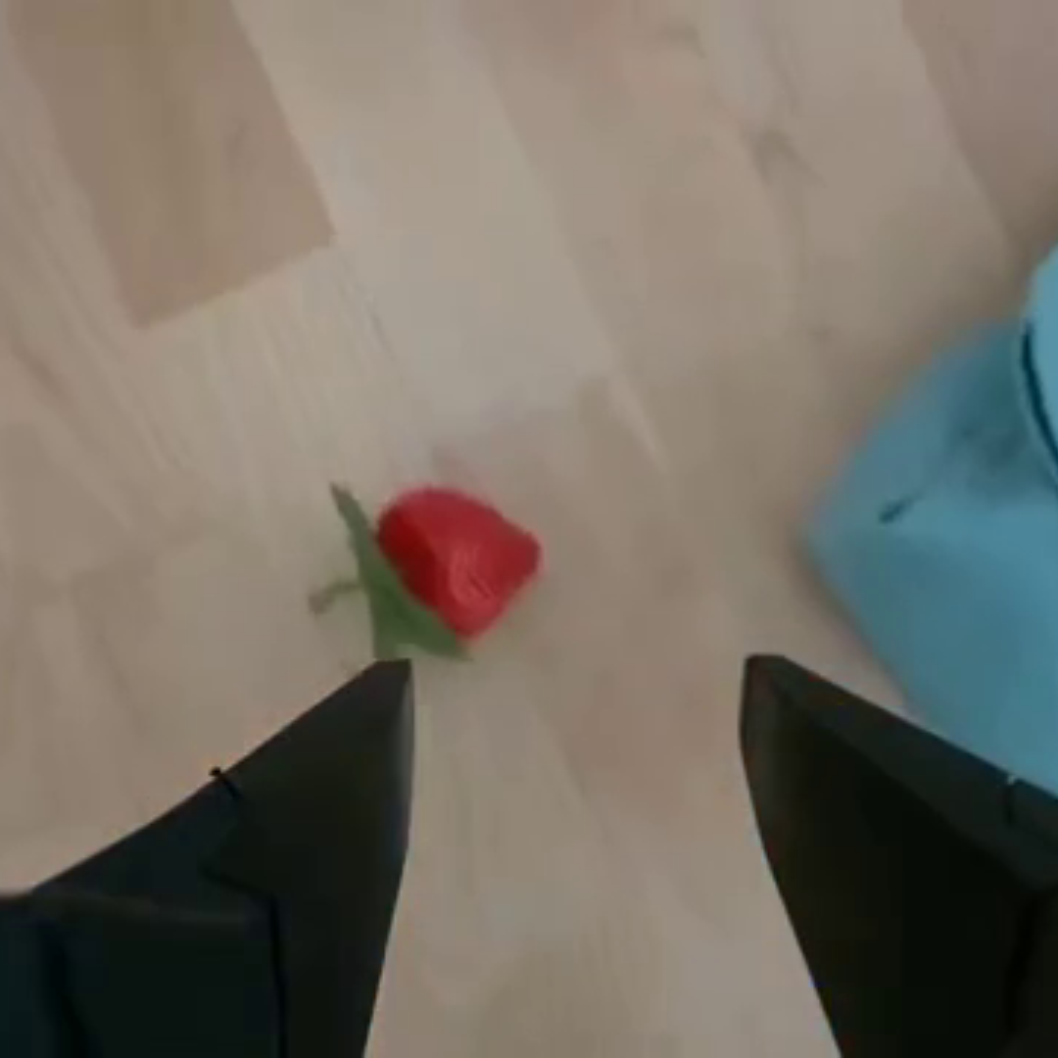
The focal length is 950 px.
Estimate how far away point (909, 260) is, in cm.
21.7
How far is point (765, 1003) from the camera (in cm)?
20.8
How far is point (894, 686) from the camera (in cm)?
21.2
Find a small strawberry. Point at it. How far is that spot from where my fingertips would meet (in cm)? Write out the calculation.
Where the fingertips would meet: at (574, 694), depth ≈ 10.9 cm
Small strawberry: at (451, 559), depth ≈ 18.4 cm
Ahead = object depth - fingertip depth = 18.4 - 10.9 = 7.5 cm
Right of the fingertips ≈ -1.7 cm
Down from the fingertips ≈ -1.3 cm
Total distance = √(ahead² + right² + down²) = √(7.5² + (-1.7)² + (-1.3)²) = 7.8 cm
